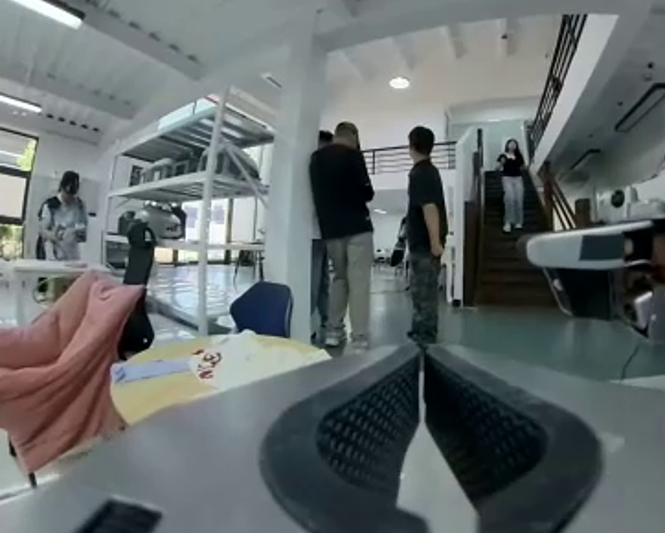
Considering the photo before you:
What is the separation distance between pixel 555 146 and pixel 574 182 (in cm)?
206.5

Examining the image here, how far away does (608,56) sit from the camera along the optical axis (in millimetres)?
1071

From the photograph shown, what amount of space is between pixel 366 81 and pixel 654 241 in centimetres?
960.9

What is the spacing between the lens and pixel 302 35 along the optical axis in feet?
5.85

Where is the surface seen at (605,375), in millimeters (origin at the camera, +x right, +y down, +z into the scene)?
(1455, 730, 1083)

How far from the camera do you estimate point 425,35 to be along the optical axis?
5253mm

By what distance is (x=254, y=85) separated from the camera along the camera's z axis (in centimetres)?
610.3

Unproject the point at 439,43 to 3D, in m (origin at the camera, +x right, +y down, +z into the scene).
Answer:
(2.527, -5.877, 5.424)

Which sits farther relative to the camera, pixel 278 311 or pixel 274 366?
pixel 278 311

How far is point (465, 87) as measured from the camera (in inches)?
241.02

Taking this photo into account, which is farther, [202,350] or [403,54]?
[403,54]

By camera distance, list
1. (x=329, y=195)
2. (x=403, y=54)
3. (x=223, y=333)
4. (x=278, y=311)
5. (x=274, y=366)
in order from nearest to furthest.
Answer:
(x=274, y=366) < (x=278, y=311) < (x=329, y=195) < (x=223, y=333) < (x=403, y=54)

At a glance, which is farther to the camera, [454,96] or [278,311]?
[454,96]

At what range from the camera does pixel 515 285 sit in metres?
3.08

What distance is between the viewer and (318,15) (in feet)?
5.66

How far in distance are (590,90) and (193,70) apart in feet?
13.93

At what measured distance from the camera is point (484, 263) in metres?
3.47

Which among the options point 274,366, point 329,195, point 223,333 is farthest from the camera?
point 223,333

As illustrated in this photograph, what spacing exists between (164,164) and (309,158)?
1.24 m

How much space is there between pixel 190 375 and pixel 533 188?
6107mm

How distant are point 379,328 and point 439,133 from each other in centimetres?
649.9

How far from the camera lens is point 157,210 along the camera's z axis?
250.7 centimetres

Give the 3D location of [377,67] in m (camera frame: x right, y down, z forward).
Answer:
(1.055, -5.965, 6.965)
